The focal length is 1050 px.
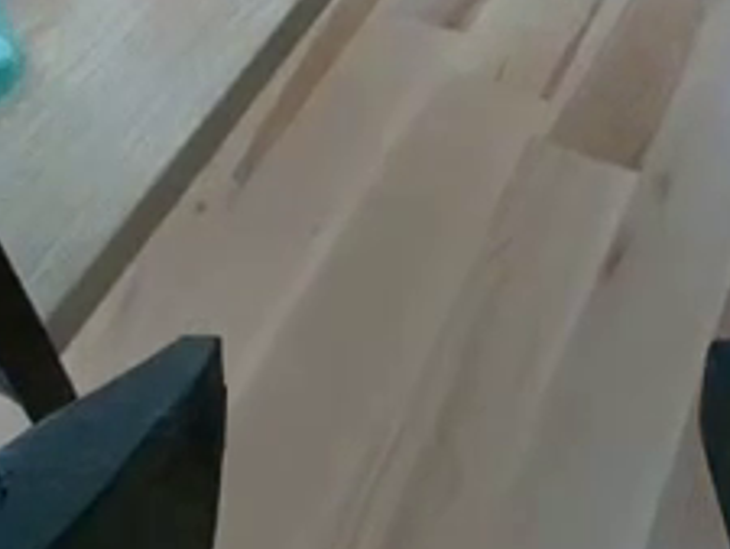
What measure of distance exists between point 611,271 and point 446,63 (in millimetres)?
120

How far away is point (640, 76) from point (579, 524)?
0.196m

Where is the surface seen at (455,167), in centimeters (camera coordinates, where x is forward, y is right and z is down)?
(40.0, 3.5, -4.1)

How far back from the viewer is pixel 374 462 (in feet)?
1.085

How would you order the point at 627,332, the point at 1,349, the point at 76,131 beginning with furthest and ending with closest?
the point at 627,332, the point at 76,131, the point at 1,349

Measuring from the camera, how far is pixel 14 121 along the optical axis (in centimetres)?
22.1

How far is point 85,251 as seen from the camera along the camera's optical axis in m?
0.201

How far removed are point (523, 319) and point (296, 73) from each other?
0.148 meters

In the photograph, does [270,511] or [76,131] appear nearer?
[76,131]

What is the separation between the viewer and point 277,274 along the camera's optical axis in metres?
0.374

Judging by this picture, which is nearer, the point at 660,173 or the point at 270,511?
the point at 270,511

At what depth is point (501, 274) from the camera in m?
0.370

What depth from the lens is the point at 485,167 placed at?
39.9cm

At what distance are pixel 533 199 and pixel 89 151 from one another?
21.0 centimetres

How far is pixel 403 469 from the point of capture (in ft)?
1.079

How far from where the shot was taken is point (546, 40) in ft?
1.439

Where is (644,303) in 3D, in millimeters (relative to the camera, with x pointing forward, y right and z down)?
(361, 96, 10)

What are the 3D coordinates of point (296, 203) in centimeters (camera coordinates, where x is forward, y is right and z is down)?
(39.2, -2.5, -2.7)

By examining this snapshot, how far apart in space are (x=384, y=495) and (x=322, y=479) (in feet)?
0.064

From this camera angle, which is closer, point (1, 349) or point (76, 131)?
point (1, 349)

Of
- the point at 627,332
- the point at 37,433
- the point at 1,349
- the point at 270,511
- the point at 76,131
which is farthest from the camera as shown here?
the point at 627,332

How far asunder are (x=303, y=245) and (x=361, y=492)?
0.097 meters

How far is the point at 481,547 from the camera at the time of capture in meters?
0.313
